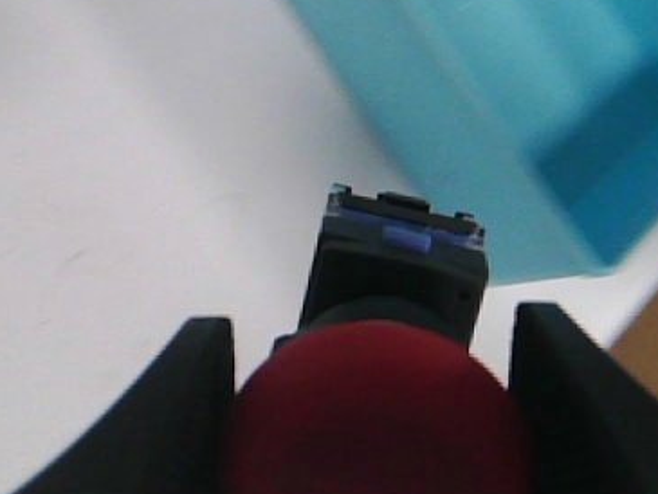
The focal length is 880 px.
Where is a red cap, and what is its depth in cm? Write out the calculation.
Location: (379, 458)
Edge pixels: (224, 464), (527, 464)
Size in the image = 527 - 224 = 303 px
Actual size ≈ 3.5 cm
Distance = focal length · actual size / size in the image = 880 · 3.5 / 303 = 10.2 cm
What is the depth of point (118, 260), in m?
0.43
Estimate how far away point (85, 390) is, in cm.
40.8
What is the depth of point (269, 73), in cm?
50.0
